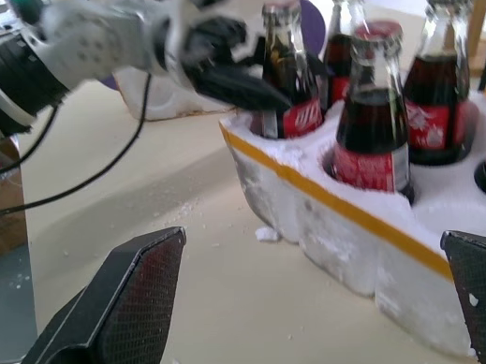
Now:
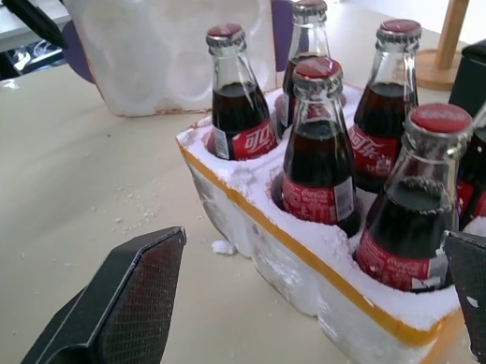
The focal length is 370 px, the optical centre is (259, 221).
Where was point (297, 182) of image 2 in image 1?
[352, 151]
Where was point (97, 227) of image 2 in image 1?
[136, 223]
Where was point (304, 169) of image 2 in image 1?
[360, 136]
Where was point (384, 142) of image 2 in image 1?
[436, 111]
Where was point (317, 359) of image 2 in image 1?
[378, 338]
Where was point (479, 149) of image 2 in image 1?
out of view
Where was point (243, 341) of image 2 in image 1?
[297, 323]
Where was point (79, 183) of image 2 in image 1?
[112, 183]
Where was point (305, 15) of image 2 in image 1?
out of view
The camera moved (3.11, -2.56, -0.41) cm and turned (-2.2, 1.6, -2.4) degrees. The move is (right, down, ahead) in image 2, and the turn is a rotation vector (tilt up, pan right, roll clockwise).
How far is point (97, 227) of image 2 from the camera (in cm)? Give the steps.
Match in image 1: (136, 223)
Lens distortion: small
Corrected for the turn = (136, 223) rotated by (2.2, -1.6, 2.4) degrees = (125, 203)
Shift in x = 125 - 97 = 28 px
Pixels from centre = 125 - 259 = -134 px
Depth = (focal length · move right - pixels from centre · move ahead) / shift = (370 · 3.11 - (-134) · (-0.41)) / 28 = (1150.7 - 54.94) / 28 = 1095.76 / 28 = 39.1 cm
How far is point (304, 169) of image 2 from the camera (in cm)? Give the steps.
Match in image 1: (360, 136)
Lens distortion: small
Corrected for the turn = (360, 136) rotated by (2.2, -1.6, 2.4) degrees = (354, 126)
Shift in x = 354 - 304 = 50 px
Pixels from centre = 354 - 259 = 95 px
Depth = (focal length · move right - pixels from centre · move ahead) / shift = (370 · 3.11 - 95 · (-0.41)) / 50 = (1150.7 - (-38.95)) / 50 = 1189.65 / 50 = 23.8 cm
